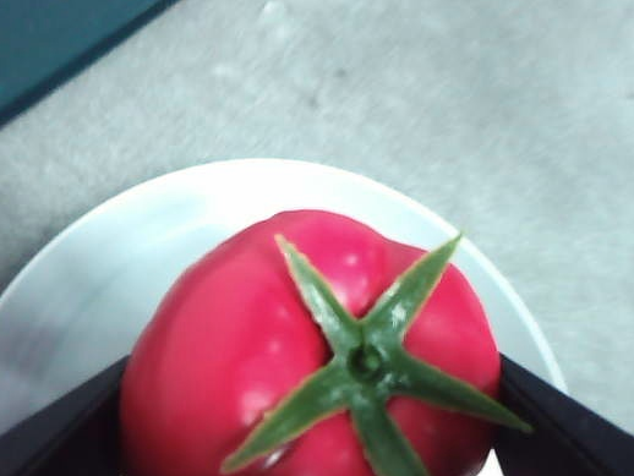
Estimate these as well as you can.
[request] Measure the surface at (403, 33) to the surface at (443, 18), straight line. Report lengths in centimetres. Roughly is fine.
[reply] 3
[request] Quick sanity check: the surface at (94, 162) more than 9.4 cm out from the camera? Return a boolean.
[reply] true
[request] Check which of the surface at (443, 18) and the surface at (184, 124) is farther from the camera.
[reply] surface at (443, 18)
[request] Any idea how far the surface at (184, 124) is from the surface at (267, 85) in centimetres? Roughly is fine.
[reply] 4
